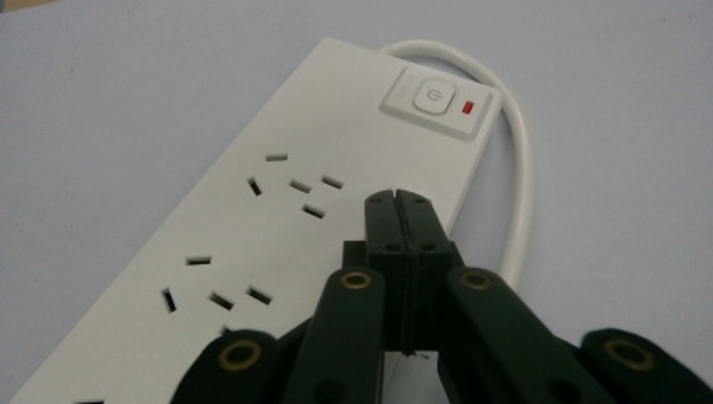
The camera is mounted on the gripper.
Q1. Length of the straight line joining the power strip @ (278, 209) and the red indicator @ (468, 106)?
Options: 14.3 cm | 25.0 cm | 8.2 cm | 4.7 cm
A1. 8.2 cm

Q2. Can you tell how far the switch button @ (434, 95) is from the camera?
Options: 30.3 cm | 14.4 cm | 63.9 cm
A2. 14.4 cm

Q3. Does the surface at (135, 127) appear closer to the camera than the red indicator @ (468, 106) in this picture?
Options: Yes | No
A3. No

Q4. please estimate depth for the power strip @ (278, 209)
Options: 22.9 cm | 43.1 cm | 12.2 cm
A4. 12.2 cm

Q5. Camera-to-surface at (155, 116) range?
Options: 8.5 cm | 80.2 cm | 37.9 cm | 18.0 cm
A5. 18.0 cm

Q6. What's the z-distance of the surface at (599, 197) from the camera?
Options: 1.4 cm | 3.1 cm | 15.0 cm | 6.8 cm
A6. 15.0 cm

